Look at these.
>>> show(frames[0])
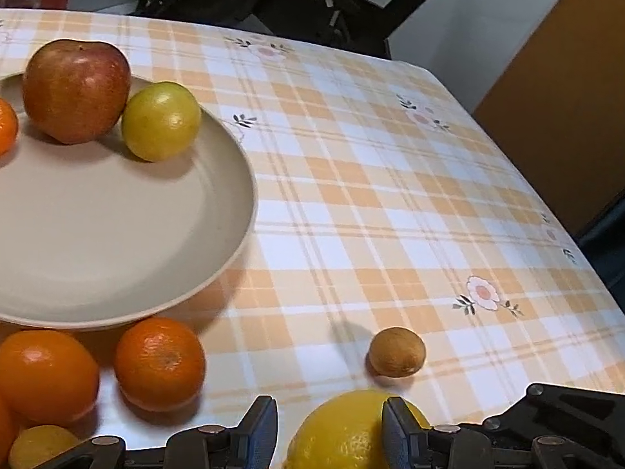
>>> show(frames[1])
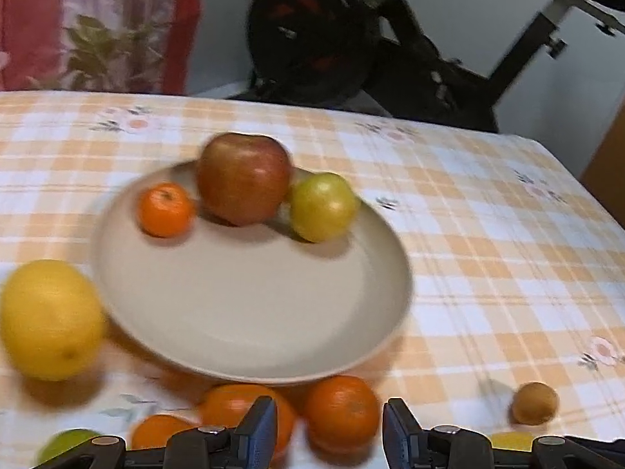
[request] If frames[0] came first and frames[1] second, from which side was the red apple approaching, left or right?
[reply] left
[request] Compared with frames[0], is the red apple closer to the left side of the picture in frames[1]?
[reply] no
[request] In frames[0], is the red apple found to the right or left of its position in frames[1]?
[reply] left
